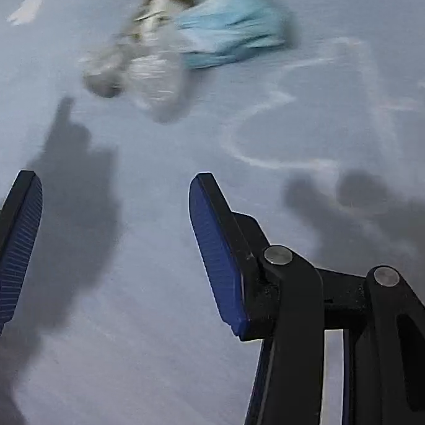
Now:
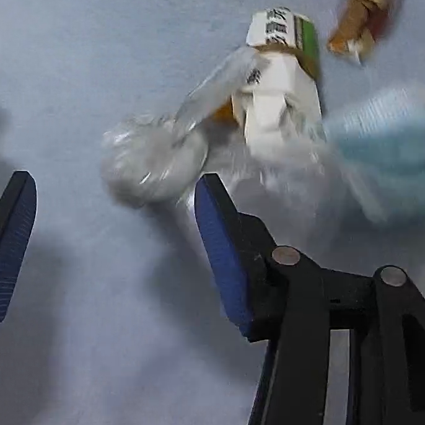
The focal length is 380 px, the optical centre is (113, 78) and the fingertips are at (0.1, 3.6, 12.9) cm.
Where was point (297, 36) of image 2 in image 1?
out of view
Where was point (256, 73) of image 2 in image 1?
[147, 10]
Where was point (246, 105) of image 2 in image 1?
[136, 26]
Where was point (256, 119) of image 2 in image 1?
[144, 29]
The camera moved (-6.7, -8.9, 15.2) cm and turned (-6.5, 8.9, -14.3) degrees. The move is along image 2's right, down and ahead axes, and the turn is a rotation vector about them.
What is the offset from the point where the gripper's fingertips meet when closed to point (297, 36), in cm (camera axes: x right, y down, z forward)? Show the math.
Match in image 1: out of view, so can't triangulate
Depth by eye ~ 17.1 cm
Right of the camera ~ 9.1 cm
Down from the camera ~ -2.1 cm
From the fingertips = (right, down, depth) - fingertips = (9.1, -2.1, 17.1) - (0.1, 3.6, 12.9) = (9.0, -5.7, 4.2) cm
Would closing now pinch that exact spot? no
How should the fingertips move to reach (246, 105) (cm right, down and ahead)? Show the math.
Match in image 1: (136, 26)
Lens distortion: small
Without the rotation = (136, 26) rotated by (6.5, -8.9, 14.3) degrees = (95, -18)
Shift in x = 95 - 246 = -151 px
Pixels from centre = 95 - 113 = -18 px
Depth = (focal length * move right - pixels from centre * move ahead) / shift = (380 * (-6.7) - (-18) * 15.2) / (-151) = (-2546 - (-273.6)) / (-151) = -2272.4 / (-151) = 15.0 cm
Right of the camera ~ 5.6 cm
Down from the camera ~ 1.1 cm
From the fingertips = (right, down, depth) - fingertips = (5.6, 1.1, 15.0) - (0.1, 3.6, 12.9) = (5.5, -2.5, 2.1) cm
Would closing now pinch that exact spot? no
